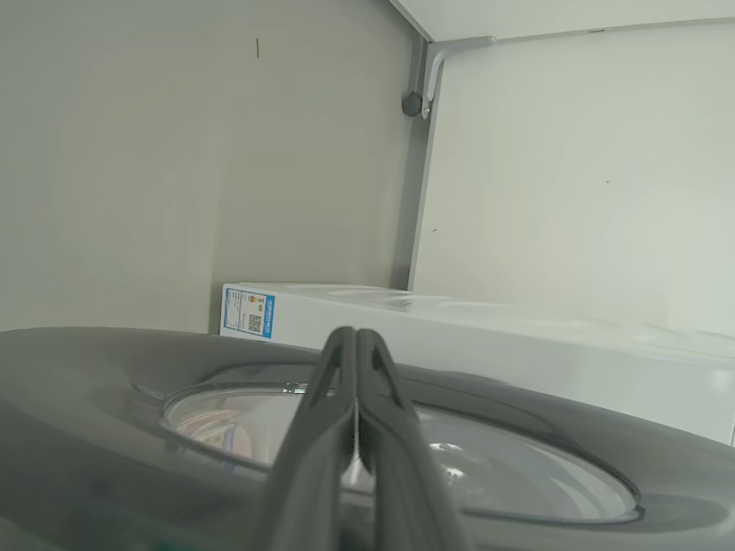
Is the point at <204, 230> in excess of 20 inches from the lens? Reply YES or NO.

YES

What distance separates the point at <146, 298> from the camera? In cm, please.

57.4 centimeters

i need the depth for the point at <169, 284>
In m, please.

0.605 meters

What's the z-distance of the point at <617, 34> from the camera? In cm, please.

86.5 centimeters

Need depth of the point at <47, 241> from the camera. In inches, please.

18.6 inches

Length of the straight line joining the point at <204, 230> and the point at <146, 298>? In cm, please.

14.0 centimeters

